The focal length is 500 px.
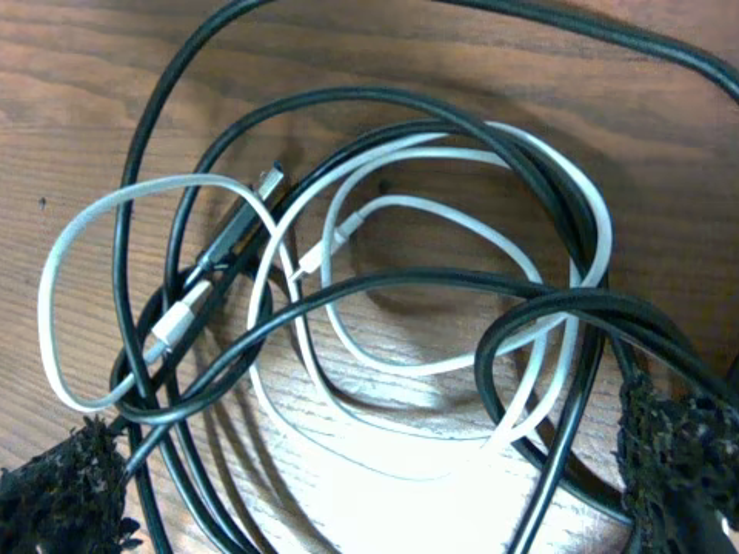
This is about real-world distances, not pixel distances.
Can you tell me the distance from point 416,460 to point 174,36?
18.5cm

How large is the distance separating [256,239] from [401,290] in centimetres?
5.3

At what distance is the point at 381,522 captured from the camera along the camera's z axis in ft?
0.518

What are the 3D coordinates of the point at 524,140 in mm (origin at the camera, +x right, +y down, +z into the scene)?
(41, -37, 135)

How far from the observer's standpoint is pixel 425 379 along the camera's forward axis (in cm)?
15.4

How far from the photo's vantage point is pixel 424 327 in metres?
0.155

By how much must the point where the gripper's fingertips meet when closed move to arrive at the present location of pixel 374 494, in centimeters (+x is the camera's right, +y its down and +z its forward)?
(0.5, 3.5, 6.4)

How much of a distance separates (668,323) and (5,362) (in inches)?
10.49

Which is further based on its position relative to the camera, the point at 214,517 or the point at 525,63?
the point at 214,517

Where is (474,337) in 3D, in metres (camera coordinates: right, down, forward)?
(0.031, 0.018, 0.150)

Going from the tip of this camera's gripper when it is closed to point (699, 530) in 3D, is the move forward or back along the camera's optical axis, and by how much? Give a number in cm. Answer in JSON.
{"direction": "back", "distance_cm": 2.8}

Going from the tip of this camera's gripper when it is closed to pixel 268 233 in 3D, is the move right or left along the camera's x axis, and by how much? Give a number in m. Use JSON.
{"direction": "left", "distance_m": 0.031}

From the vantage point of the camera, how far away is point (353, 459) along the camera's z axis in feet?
0.533

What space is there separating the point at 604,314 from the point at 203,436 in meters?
0.143

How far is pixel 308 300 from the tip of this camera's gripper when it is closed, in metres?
0.058

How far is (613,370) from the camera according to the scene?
0.136 m

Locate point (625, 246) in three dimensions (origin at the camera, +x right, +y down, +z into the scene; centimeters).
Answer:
(6.9, -0.8, 13.6)

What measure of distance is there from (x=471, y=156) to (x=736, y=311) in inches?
3.09

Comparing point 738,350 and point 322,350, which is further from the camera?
point 322,350

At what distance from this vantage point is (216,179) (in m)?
0.158

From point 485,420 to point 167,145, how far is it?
0.515ft

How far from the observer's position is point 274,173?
16.6 cm

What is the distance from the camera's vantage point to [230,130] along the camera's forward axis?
0.547 feet

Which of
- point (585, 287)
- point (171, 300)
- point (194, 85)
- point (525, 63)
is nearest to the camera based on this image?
point (585, 287)

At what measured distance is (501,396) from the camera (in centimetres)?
14.6

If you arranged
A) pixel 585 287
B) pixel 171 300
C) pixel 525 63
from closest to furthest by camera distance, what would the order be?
pixel 585 287
pixel 525 63
pixel 171 300
